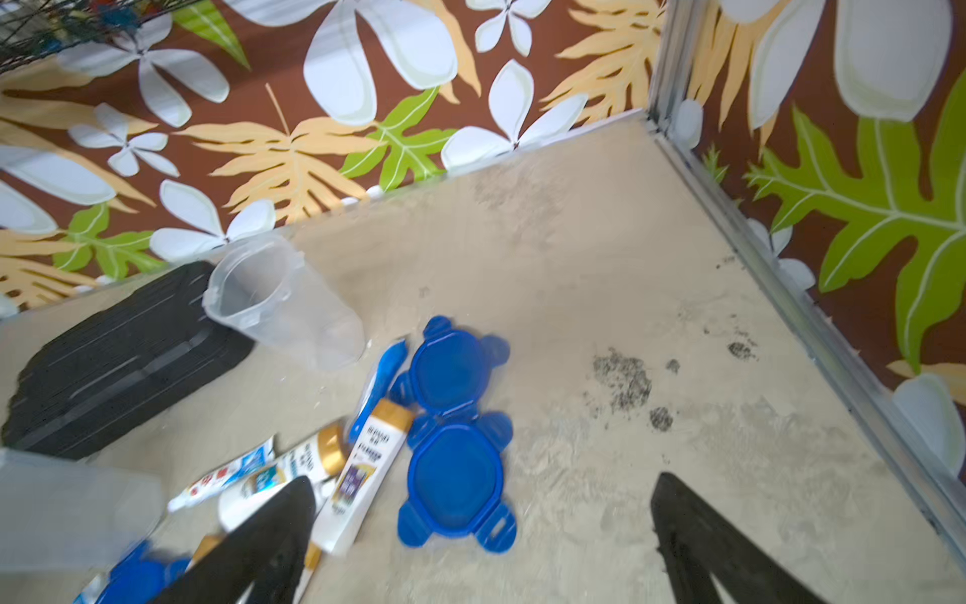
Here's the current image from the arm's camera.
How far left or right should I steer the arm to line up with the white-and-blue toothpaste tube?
left: 26.1 cm
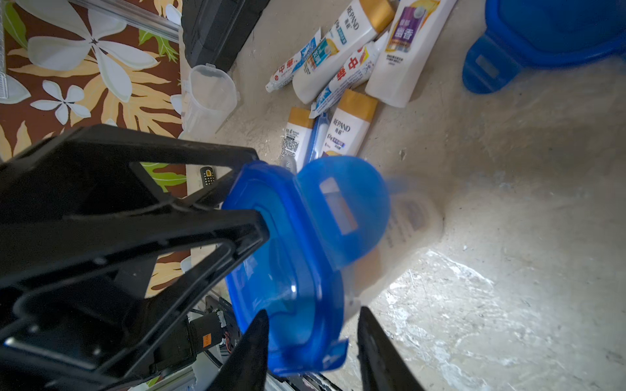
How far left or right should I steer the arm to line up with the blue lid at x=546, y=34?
right: 13.4 cm
